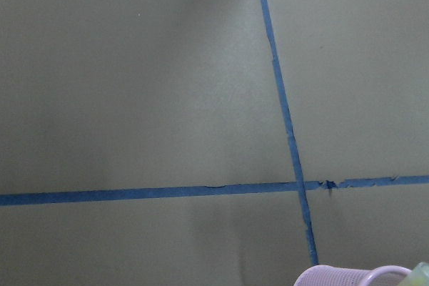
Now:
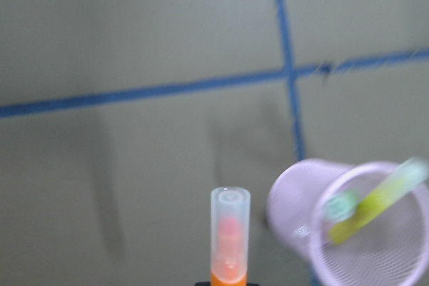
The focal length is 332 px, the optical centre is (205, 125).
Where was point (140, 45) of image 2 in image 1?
[178, 150]
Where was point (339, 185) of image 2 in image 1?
[362, 283]
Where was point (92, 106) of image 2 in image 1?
[132, 199]
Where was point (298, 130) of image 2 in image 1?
[308, 236]
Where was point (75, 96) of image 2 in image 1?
[118, 189]
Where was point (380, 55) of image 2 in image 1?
[369, 176]
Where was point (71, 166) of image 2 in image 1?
[105, 256]
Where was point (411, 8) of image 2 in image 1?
[389, 141]
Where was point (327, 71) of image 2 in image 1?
[329, 186]
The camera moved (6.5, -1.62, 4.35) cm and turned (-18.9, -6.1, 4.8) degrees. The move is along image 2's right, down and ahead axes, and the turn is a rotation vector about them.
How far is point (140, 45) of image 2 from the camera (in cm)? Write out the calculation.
In image 1: (178, 150)
Lens distortion: small
Corrected for the turn = (178, 150) rotated by (18.9, 6.1, -4.8) degrees = (211, 39)
Disparity in x = 211 - 140 = 71 px
Pixels from centre = 211 - 205 = 6 px
Depth = (focal length × move right - pixels from centre × move ahead) / disparity = (332 × 6.5 - 6 × 4.35) / 71 = (2158 - 26.1) / 71 = 2131.9 / 71 = 30.0 cm
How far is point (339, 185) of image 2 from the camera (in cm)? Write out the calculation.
In image 1: (362, 283)
Lens distortion: small
Corrected for the turn = (362, 283) rotated by (18.9, 6.1, -4.8) degrees = (399, 154)
Disparity in x = 399 - 339 = 60 px
Pixels from centre = 399 - 205 = 194 px
Depth = (focal length × move right - pixels from centre × move ahead) / disparity = (332 × 6.5 - 194 × 4.35) / 60 = (2158 - 843.9) / 60 = 1314.1 / 60 = 21.9 cm
